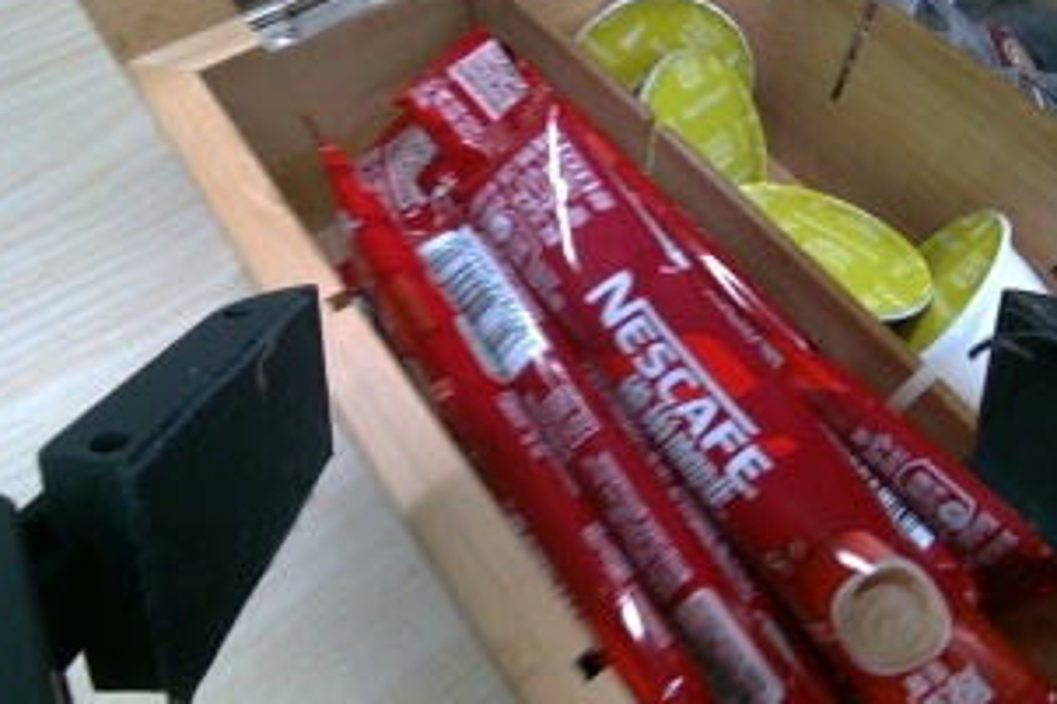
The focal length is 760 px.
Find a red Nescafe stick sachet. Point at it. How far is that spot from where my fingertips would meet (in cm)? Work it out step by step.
Where the fingertips would meet: at (649, 334), depth ≈ 11.4 cm
Red Nescafe stick sachet: at (484, 415), depth ≈ 11.9 cm
Forward = object depth − fingertip depth = 11.9 − 11.4 = 0.5 cm
Right of the fingertips ≈ -2.5 cm
Down from the fingertips ≈ 1.3 cm
Distance = √(forward² + right² + down²) = √(0.5² + (-2.5)² + 1.3²) = 2.9 cm
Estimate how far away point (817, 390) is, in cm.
12.6
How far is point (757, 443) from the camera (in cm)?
11.4
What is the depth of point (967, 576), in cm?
11.1
